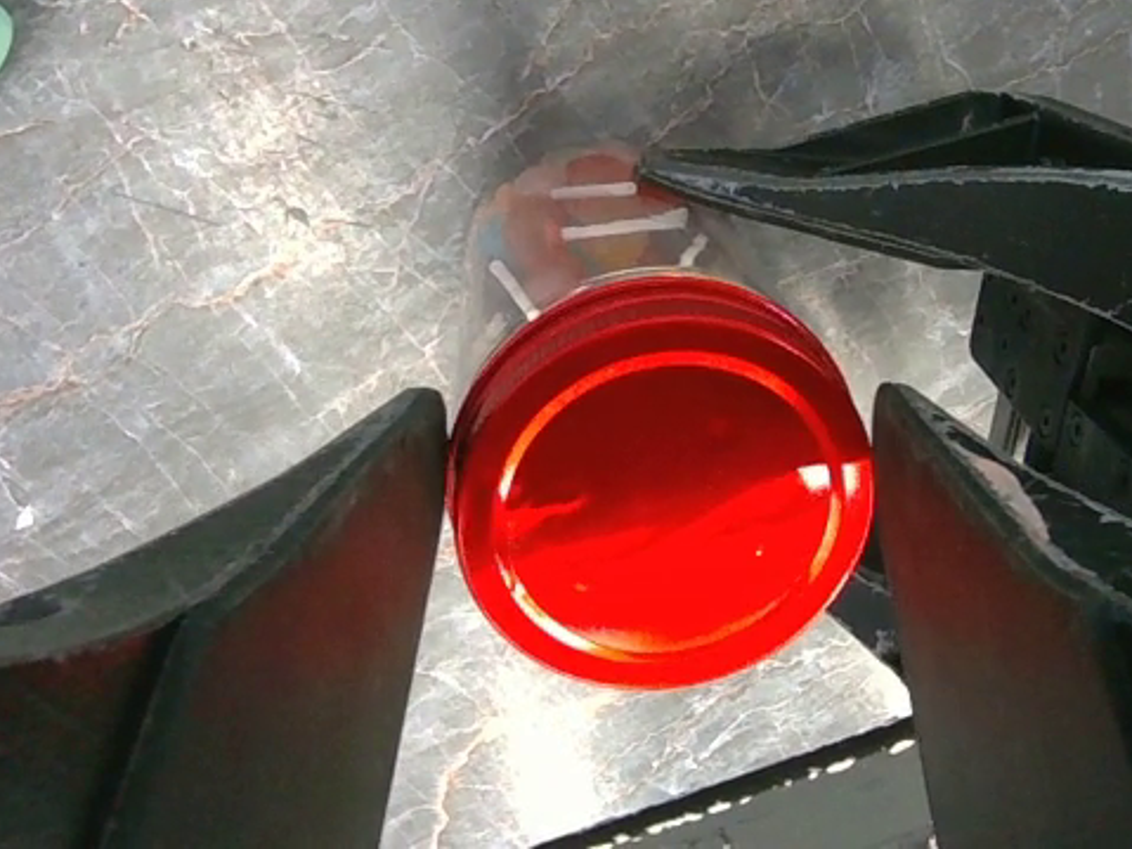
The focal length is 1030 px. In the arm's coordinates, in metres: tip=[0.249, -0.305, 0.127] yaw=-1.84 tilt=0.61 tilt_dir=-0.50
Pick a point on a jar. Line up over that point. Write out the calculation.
Jar: pixel (662, 493)
Going straight down, the gripper lands at: (654, 412)
Gap right in the image ≈ 0.000 m
Gap up in the image ≈ -0.009 m
Image right, in the arm's axes = (cos(yaw), sin(yaw)) = (cos(-1.84), sin(-1.84)) = (-0.266, -0.964)
Image up, in the arm's axes = (-sin(yaw), cos(yaw)) = (0.964, -0.266)
Move = gap right * image right + gap up * image up = 0.000 * (-0.266, -0.964) + (-0.009) * (0.964, -0.266) = (-0.009, 0.002) m
New position = tip + move = (0.249, -0.305) + (-0.009, 0.002) = (0.240, -0.303) m
Distance to move = sqrt((-0.009)^2 + 0.002^2) = 0.009 m
Lined up already (within 0.02 m)? 0.009 < 0.02, so yes
